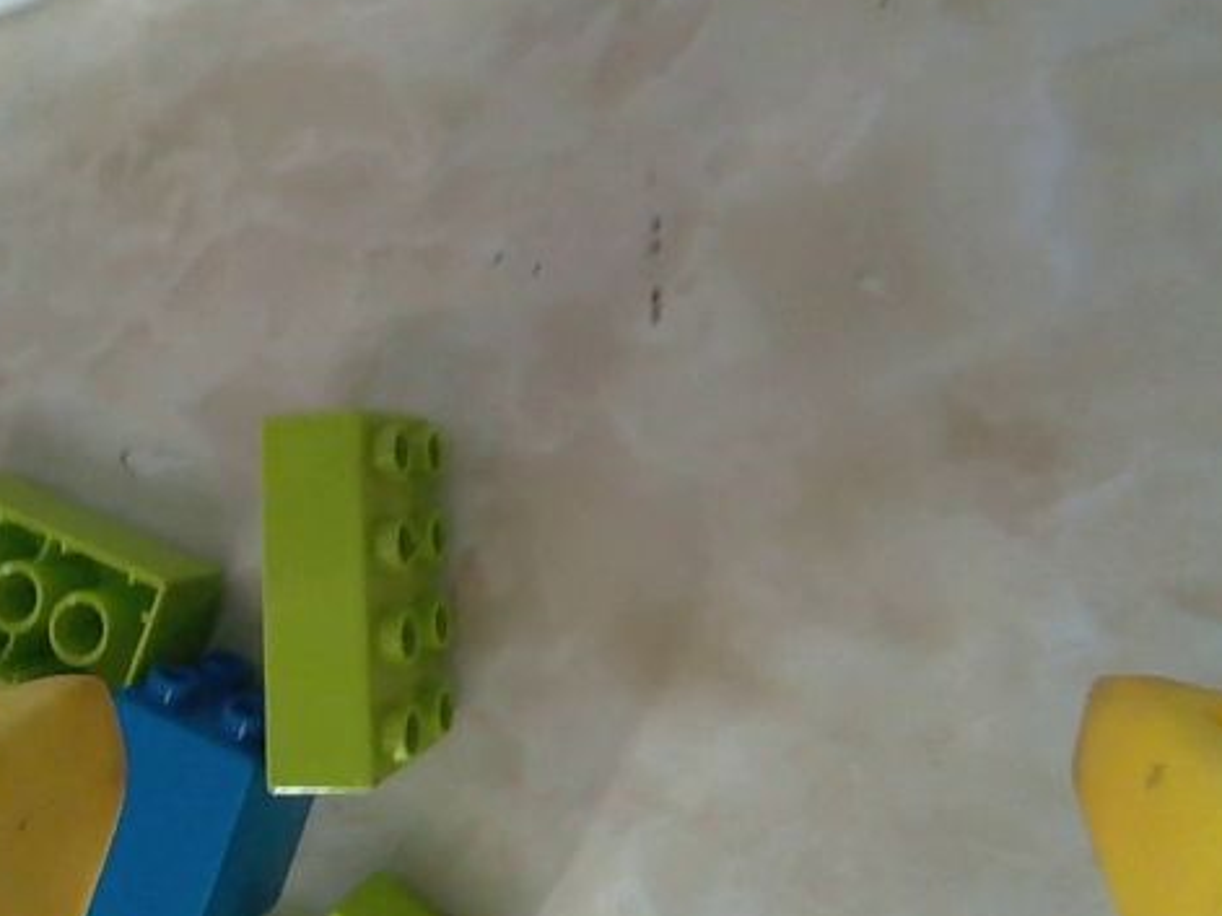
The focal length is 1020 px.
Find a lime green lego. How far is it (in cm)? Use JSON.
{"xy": [361, 701], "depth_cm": 16.9}
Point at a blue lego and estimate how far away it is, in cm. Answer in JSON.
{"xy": [198, 862], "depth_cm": 17.2}
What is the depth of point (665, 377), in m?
0.196
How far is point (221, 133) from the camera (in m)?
0.223
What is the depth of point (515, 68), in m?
0.211
